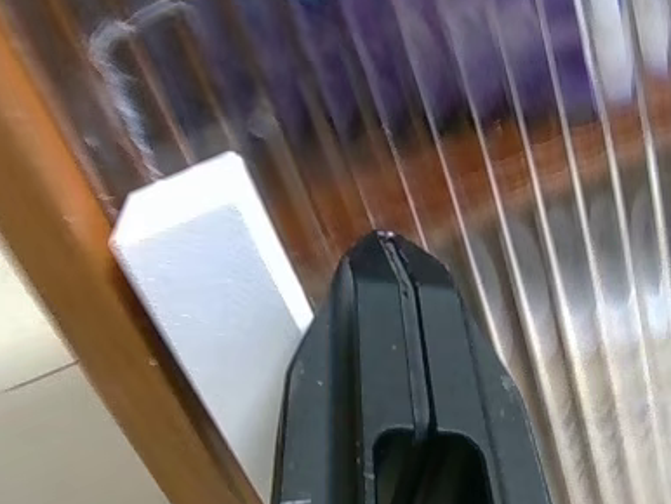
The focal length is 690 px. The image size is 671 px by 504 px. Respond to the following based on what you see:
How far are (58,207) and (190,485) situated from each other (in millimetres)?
49

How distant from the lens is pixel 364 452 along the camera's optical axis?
2.63 inches

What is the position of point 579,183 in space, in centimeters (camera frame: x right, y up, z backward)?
(4.4, 1.2, -12.2)

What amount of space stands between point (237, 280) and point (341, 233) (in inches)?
1.04

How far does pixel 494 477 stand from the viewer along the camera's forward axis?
6.8 centimetres

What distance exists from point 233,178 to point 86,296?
1.05 inches

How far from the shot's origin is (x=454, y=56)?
10.6cm

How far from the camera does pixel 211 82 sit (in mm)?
98

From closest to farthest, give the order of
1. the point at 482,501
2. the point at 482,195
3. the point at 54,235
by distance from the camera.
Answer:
the point at 482,501
the point at 54,235
the point at 482,195

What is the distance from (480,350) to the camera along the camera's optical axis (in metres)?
0.080

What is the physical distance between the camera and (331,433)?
0.230 ft

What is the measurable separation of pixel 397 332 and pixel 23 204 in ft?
0.170

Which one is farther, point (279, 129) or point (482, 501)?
point (279, 129)

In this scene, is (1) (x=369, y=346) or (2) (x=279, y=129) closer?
(1) (x=369, y=346)

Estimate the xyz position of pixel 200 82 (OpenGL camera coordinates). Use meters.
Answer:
(-0.019, 0.025, -0.098)

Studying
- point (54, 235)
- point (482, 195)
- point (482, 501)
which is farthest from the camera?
point (482, 195)

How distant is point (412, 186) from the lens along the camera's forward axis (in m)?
0.114

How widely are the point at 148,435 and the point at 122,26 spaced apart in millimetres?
61

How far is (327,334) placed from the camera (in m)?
0.083

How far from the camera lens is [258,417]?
95 mm

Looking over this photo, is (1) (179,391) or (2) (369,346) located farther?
(1) (179,391)

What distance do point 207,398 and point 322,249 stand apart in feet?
0.100

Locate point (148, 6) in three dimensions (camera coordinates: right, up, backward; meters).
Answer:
(-0.026, 0.034, -0.092)
